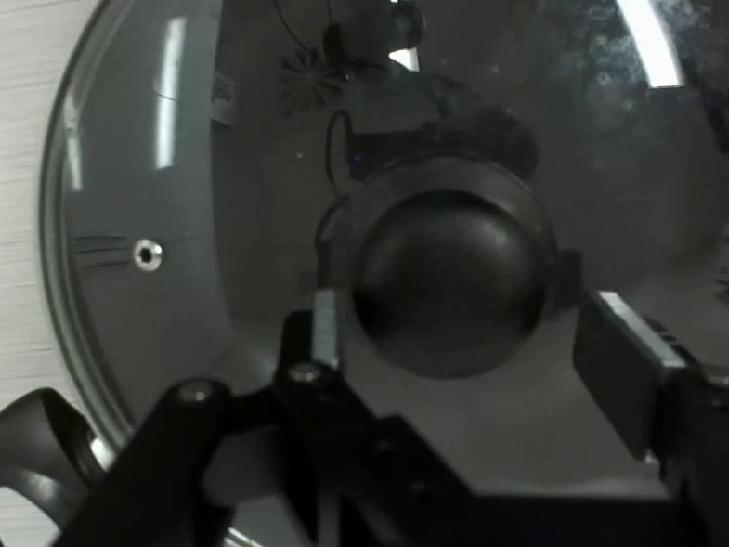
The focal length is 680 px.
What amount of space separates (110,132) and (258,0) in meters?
0.06

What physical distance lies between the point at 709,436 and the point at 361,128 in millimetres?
137

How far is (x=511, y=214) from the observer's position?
0.16 m

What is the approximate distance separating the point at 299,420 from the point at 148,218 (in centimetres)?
12.9

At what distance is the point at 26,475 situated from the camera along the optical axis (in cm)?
22.6

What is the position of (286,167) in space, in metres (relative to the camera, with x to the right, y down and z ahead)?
(-0.025, -0.033, 0.212)

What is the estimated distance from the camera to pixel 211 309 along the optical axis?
0.22 m

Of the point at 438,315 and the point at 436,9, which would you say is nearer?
the point at 438,315

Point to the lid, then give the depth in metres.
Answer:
[668, 188], 0.212 metres

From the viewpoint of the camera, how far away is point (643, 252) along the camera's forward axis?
0.709ft

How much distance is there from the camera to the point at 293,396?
118 millimetres

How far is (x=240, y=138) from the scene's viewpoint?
21.1 centimetres

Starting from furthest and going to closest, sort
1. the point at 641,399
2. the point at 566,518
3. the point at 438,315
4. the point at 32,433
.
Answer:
the point at 32,433
the point at 438,315
the point at 641,399
the point at 566,518

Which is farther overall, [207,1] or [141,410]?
[141,410]

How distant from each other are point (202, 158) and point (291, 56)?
42mm

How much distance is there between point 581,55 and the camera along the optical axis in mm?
204

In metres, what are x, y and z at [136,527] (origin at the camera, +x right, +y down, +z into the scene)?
(-0.029, 0.032, 0.086)

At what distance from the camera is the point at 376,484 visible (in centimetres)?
9.0
